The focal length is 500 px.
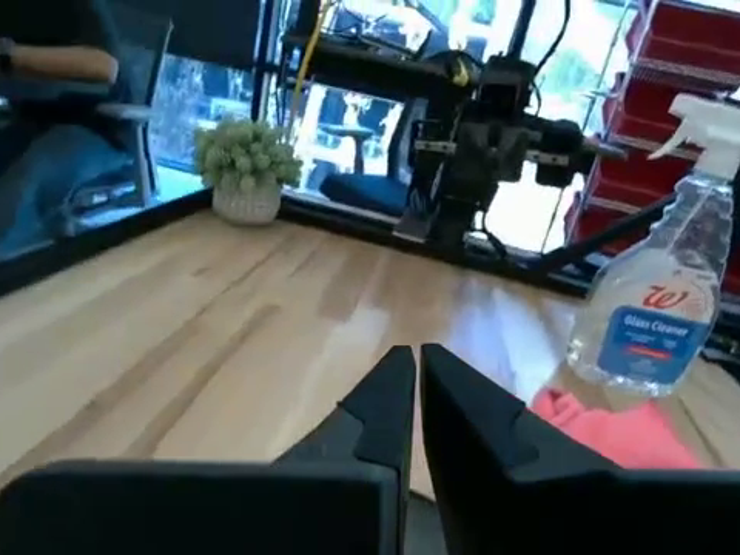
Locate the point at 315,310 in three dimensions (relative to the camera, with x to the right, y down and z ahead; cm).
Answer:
(-5.6, 3.4, 50.8)

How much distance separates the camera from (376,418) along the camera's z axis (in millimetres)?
72

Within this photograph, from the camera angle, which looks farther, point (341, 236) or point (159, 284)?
point (341, 236)

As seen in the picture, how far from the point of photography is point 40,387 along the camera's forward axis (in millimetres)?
334

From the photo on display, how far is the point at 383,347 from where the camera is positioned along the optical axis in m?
0.474

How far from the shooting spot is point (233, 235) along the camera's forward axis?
669mm

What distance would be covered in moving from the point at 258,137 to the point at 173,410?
411mm

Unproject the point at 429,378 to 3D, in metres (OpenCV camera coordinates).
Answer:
(0.011, 0.019, 0.093)

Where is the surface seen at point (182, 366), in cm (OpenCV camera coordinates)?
(-14.5, 6.9, 38.4)

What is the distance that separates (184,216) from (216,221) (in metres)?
0.044

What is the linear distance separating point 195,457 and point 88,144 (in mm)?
1547

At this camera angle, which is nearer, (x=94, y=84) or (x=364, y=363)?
(x=364, y=363)

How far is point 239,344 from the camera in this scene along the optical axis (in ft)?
1.388

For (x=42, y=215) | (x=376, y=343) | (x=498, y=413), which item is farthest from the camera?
(x=42, y=215)

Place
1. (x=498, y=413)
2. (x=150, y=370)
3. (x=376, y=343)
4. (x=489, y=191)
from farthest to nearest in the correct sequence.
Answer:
(x=489, y=191) → (x=376, y=343) → (x=150, y=370) → (x=498, y=413)

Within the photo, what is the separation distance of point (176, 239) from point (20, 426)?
0.342 meters

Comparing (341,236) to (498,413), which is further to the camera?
(341,236)

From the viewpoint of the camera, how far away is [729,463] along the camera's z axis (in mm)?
429

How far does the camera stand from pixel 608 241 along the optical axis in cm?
76.9

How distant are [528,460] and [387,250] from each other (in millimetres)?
689

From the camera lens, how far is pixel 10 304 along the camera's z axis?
40.7 cm

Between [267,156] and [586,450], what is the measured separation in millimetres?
643

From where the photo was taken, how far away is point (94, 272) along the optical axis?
19.13 inches
